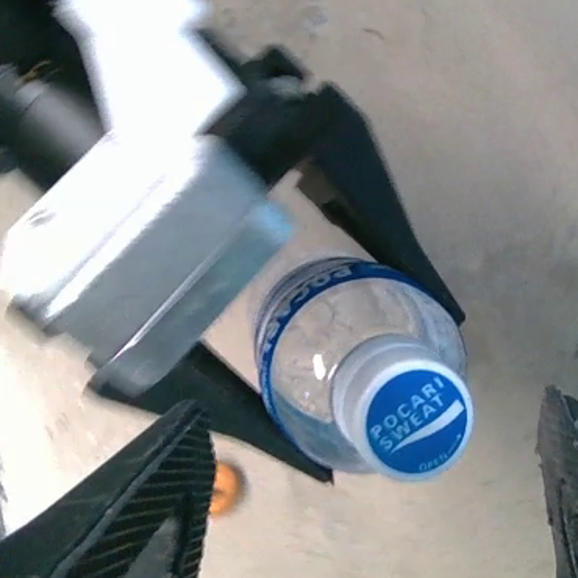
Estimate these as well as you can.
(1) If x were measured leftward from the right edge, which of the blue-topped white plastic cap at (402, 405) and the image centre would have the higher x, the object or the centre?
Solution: the centre
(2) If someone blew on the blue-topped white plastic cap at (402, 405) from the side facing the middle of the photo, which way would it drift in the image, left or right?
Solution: right
